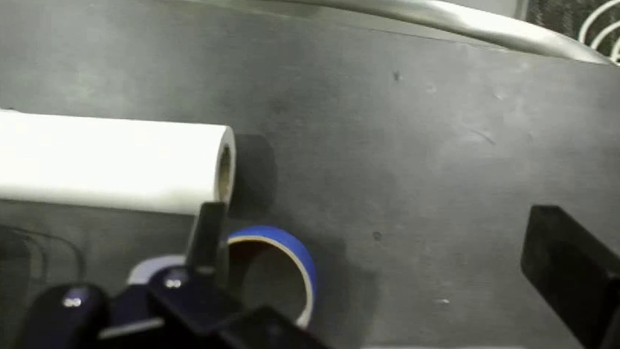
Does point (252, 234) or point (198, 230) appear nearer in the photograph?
point (198, 230)

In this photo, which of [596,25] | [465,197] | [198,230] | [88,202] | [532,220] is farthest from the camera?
[596,25]

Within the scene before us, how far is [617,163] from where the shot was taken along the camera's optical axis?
0.387 meters

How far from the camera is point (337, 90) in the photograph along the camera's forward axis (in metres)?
0.409

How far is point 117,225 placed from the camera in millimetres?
427

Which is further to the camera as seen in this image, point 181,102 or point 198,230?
point 181,102

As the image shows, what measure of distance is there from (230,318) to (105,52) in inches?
15.11

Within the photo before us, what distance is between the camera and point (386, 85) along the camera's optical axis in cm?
40.5

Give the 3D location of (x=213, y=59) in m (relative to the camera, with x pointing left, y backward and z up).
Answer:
(0.075, -0.418, 0.089)

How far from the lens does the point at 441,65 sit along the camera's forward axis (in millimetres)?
399

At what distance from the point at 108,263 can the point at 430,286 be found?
0.249 metres

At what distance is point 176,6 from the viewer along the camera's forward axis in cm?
42.0

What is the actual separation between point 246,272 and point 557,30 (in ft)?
3.655

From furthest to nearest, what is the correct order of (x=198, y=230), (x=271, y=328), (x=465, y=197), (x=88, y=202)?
(x=465, y=197) → (x=88, y=202) → (x=198, y=230) → (x=271, y=328)

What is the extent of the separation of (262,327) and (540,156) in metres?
0.347

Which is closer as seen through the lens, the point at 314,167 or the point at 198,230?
the point at 198,230

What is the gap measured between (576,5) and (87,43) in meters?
1.163

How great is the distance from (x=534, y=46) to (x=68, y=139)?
0.378 meters

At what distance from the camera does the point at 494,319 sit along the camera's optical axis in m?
0.395

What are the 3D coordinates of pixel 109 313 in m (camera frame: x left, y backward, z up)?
(0.039, -0.105, -0.027)

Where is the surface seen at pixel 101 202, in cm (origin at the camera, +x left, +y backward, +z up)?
(14.3, -36.7, -1.9)

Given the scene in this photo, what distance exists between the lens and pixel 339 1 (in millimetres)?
489

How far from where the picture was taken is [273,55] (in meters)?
0.414
